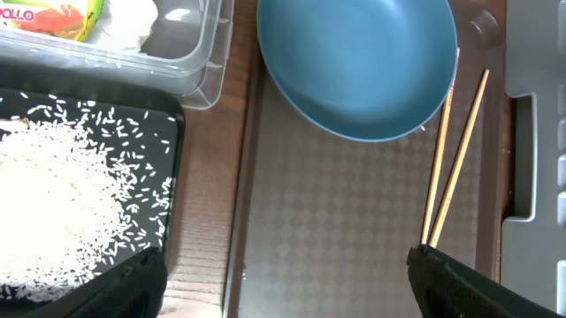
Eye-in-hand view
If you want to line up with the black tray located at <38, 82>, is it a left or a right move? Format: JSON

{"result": "left"}

